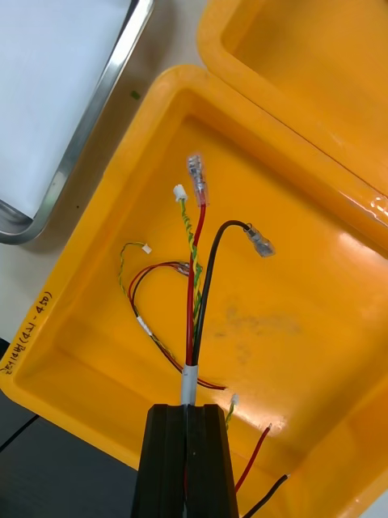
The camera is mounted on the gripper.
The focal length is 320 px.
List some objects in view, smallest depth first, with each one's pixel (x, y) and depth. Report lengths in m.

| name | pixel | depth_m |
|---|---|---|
| yellow plastic tray | [319, 68] | 0.255 |
| metal tray | [15, 227] | 0.290 |
| yellow plastic tray | [299, 333] | 0.316 |

